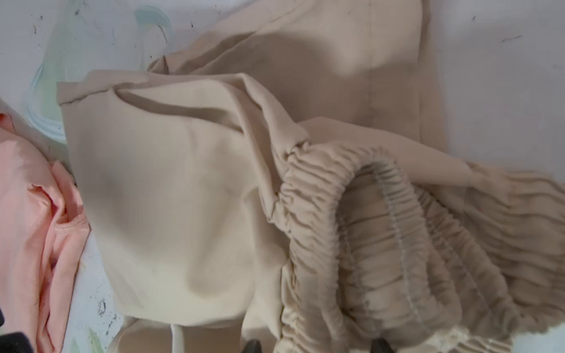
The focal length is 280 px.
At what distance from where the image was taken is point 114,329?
0.972 ft

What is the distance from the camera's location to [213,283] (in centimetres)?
15.1

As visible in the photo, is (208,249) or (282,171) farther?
(208,249)

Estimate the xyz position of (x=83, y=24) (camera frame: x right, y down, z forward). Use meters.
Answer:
(-0.200, -0.144, 0.325)

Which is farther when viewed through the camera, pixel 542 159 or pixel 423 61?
pixel 423 61

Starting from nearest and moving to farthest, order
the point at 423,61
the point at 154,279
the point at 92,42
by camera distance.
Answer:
the point at 423,61 < the point at 154,279 < the point at 92,42

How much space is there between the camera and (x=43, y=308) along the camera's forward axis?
13.23 inches

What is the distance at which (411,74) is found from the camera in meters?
0.14

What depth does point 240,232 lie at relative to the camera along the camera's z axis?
144mm

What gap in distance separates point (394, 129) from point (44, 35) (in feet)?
1.39

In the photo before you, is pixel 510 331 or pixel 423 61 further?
pixel 423 61

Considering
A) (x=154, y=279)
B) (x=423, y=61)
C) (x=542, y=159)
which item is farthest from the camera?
(x=154, y=279)

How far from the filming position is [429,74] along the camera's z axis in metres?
0.14

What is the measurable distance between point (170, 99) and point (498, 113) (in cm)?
15.8

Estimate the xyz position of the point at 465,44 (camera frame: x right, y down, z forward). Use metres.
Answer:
(0.089, -0.060, 0.130)

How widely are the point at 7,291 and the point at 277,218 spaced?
1.357ft

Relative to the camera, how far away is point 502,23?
0.401 feet

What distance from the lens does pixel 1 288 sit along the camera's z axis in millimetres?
372

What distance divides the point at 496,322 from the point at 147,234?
172 mm

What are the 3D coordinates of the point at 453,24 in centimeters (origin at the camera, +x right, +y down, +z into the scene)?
(8.4, -6.9, 13.3)

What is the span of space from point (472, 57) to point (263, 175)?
0.11m

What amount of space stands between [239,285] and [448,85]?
14.2 cm

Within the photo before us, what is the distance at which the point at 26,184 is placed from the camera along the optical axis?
0.30 m
